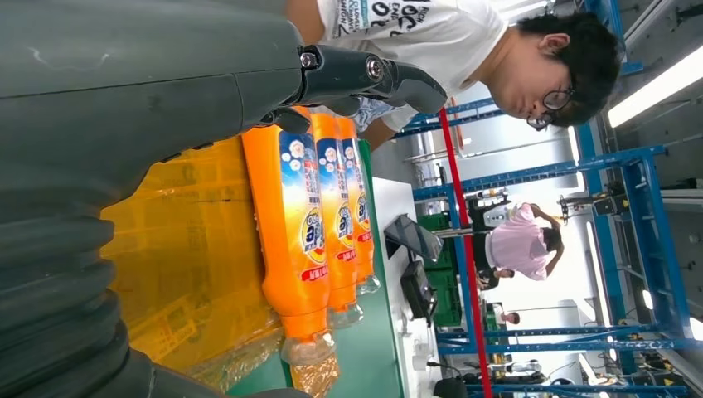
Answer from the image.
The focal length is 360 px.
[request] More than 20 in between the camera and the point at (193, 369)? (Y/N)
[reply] N
